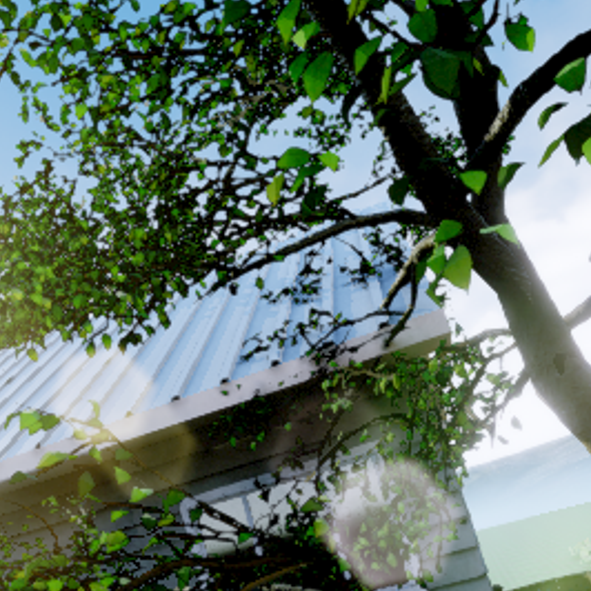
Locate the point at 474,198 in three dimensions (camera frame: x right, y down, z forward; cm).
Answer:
(66, -33, 294)

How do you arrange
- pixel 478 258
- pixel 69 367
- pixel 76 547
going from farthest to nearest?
pixel 69 367 > pixel 76 547 > pixel 478 258

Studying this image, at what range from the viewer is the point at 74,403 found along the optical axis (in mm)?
7268

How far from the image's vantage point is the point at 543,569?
34373 mm

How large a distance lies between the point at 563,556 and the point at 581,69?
41.3m

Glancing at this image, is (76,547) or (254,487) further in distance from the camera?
(254,487)

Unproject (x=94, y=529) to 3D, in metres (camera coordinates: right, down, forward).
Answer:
(-1.40, 1.63, 4.61)

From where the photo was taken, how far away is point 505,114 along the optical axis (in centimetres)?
255

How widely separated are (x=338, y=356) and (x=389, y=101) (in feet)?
11.3

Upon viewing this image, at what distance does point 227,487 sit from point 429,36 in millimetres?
5700

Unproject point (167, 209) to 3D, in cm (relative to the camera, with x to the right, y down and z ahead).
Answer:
(-77, -46, 434)

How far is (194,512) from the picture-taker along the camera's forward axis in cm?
209

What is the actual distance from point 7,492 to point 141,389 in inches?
73.5

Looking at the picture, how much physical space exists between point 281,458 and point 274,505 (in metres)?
0.50

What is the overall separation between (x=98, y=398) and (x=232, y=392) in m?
1.71

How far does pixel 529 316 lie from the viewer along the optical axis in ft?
8.98

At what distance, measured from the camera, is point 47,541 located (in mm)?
6669

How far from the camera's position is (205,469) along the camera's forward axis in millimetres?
6527

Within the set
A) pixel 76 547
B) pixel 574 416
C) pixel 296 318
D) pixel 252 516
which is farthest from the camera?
pixel 296 318

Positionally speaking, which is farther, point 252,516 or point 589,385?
point 252,516

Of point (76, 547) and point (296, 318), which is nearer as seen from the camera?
point (76, 547)

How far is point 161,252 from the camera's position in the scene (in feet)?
12.8

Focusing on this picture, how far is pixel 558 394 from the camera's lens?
2611mm
